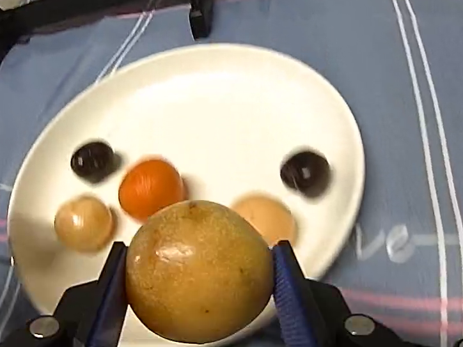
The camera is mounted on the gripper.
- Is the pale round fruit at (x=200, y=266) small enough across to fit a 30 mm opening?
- nope
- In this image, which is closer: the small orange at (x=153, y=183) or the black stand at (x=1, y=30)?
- I'd say the small orange.
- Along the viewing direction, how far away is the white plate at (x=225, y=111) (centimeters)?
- Approximately 31.6 cm.
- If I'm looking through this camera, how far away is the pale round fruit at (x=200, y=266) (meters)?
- It's roughly 0.101 m from the lens.
